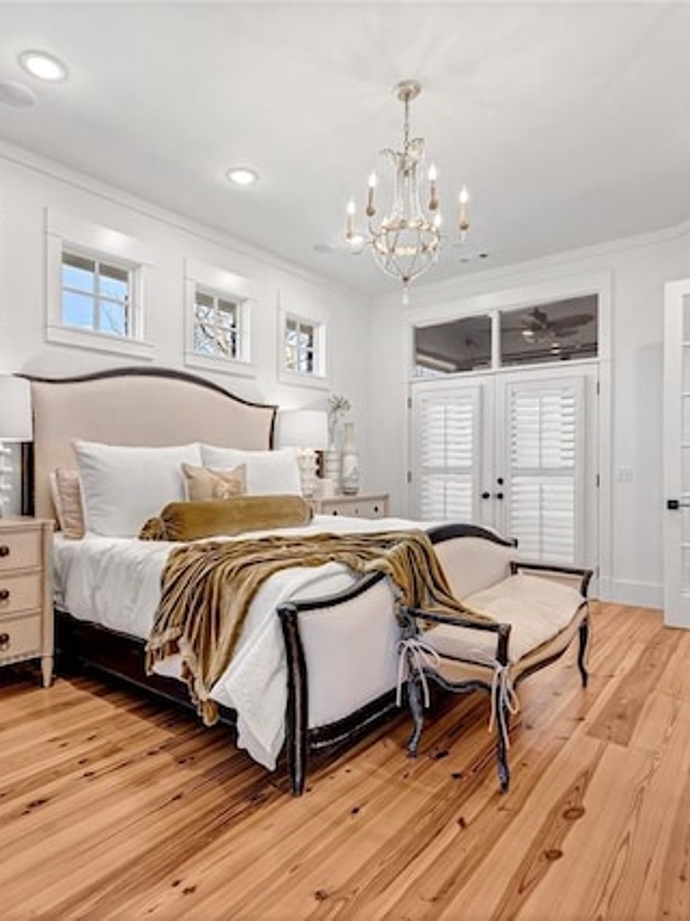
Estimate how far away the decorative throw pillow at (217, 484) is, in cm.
349.1
